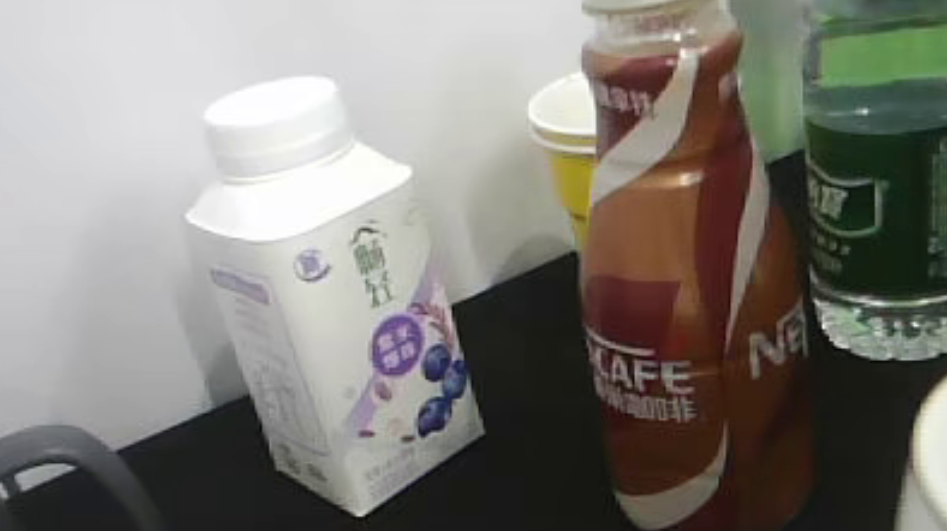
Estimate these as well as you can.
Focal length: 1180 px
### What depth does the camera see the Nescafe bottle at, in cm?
About 27.9 cm.

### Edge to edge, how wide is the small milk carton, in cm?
About 6.7 cm.

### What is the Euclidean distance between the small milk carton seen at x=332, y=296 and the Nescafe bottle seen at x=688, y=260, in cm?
About 10.6 cm.

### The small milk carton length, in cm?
About 12.4 cm.

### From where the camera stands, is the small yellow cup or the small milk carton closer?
The small milk carton.

